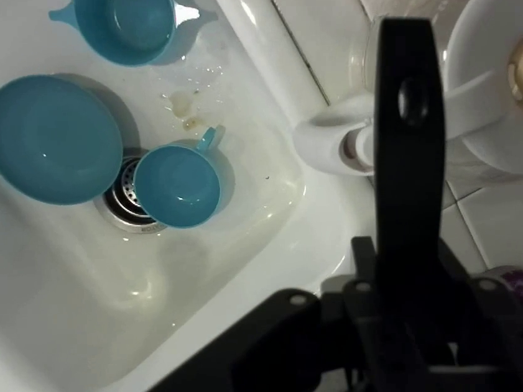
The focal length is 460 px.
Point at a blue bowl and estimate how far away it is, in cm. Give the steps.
Pixel: (49, 125)
Edges: (22, 192), (81, 88)
Span in the image = sqrt((81 - 22)**2 + (192 - 88)**2) = 120 px
Real span ~ 13.8 cm
Depth = focal length * real span / span in the image = 460 * 13.8 / 120 = 52.9 cm
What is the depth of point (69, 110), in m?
0.520
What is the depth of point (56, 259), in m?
0.570
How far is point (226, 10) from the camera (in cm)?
33.5
